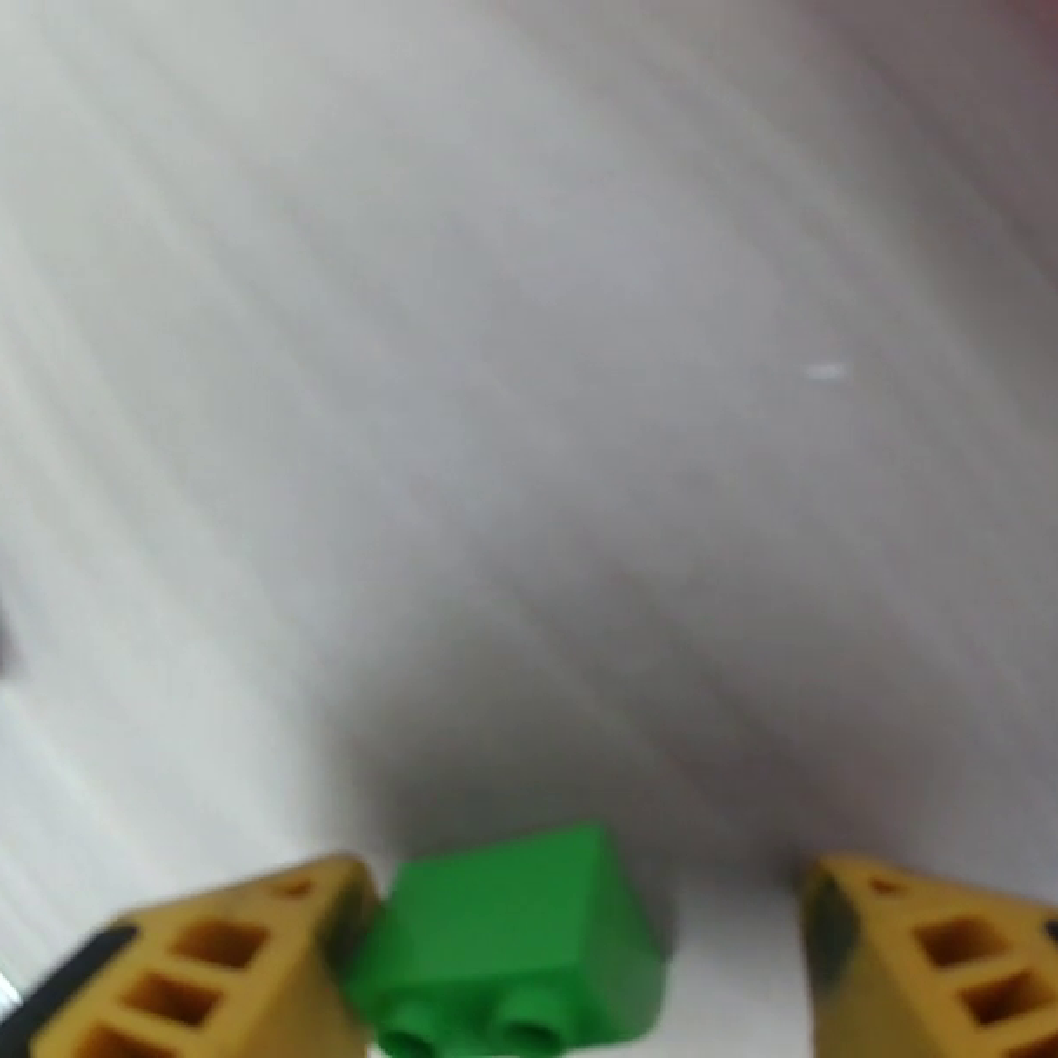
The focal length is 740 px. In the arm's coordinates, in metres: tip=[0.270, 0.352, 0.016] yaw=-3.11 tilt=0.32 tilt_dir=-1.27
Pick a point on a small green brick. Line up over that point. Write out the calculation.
Small green brick: at (519, 949)
Spot straight below the gripper: (615, 895)
Gap right in the image ≈ -0.010 m
Gap up in the image ≈ 0.005 m, after correcting for the viewing angle (in raw pixels, the point is below the landing spot)
Image right, in the arm's axes = (cos(yaw), sin(yaw)) = (cos(-3.11), sin(-3.11)) = (-1.000, -0.032)
Image up, in the arm's axes = (-sin(yaw), cos(yaw)) = (0.032, -1.000)
Move = gap right * image right + gap up * image up = -0.010 * (-1.000, -0.032) + 0.005 * (0.032, -1.000) = (0.010, -0.005) m
Target = tip + move = (0.270, 0.352) + (0.010, -0.005) = (0.280, 0.347) m
Distance to move = sqrt(0.010^2 + (-0.005)^2) = 0.011 m
Lined up before the move (within 0.02 m)? 0.011 < 0.02, so yes
